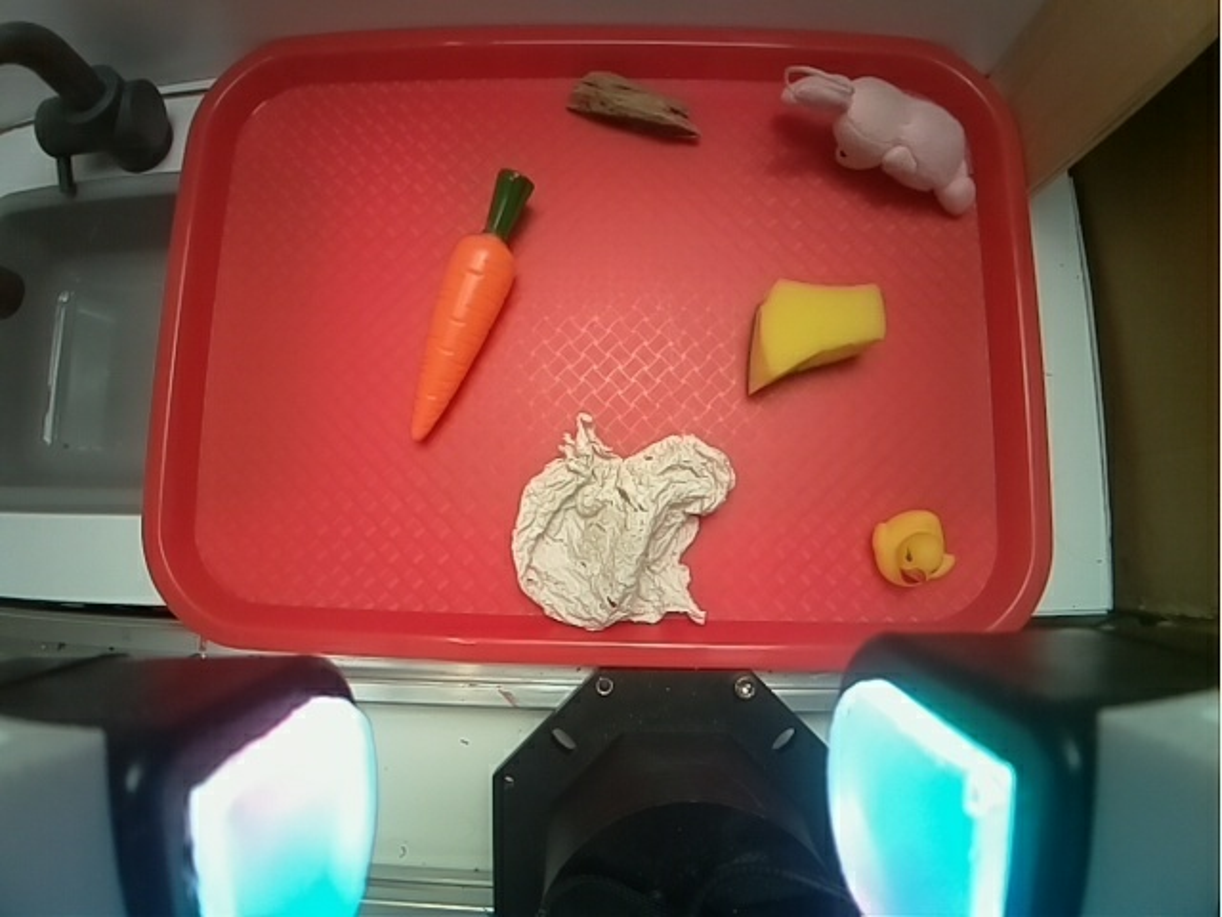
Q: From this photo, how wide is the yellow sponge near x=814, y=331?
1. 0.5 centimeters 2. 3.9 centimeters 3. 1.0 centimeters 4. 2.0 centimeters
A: 2.
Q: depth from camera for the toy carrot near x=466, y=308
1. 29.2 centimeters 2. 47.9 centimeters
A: 1.
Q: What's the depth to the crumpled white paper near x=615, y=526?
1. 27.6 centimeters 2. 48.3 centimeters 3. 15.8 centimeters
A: 1.
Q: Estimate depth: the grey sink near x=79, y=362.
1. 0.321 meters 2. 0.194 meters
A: 1.
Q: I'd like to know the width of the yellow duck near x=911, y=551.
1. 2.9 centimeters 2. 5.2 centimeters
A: 1.
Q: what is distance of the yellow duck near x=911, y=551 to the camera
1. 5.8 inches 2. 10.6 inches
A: 2.
